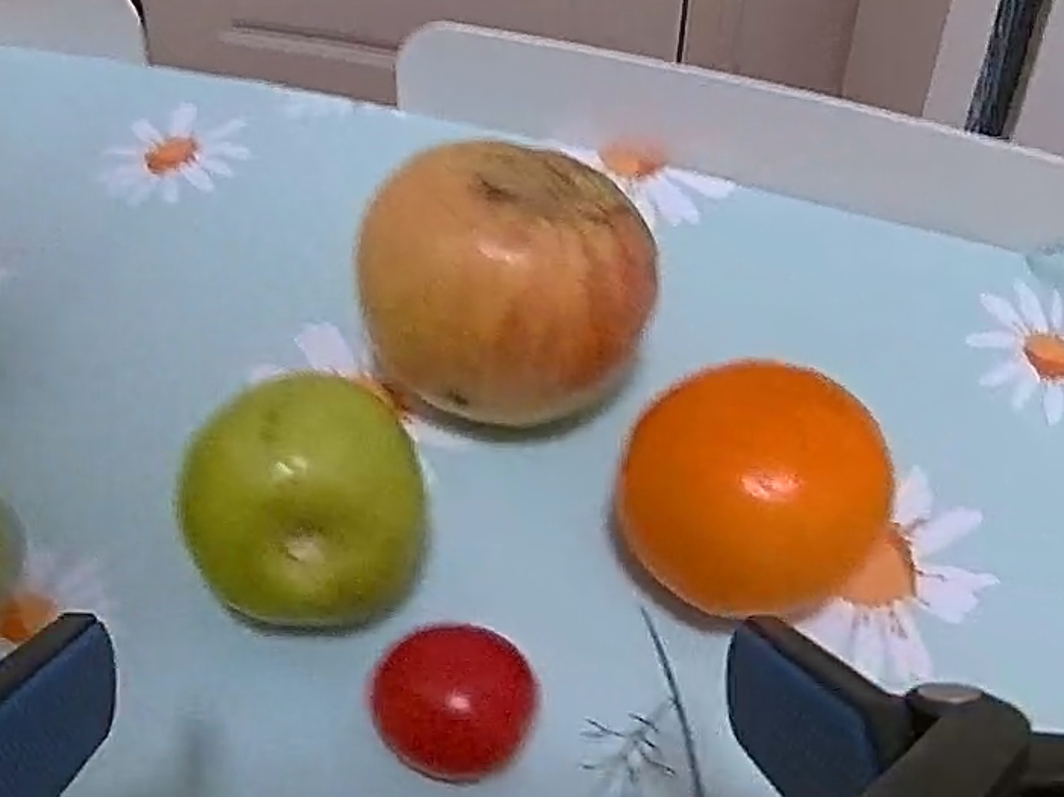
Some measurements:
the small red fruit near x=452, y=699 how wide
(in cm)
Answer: Something like 3 cm.
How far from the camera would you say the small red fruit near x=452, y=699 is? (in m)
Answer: Close to 0.21 m.
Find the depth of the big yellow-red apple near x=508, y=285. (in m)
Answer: Depth: 0.24 m.
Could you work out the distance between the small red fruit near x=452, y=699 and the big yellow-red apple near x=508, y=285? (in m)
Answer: Around 0.09 m.
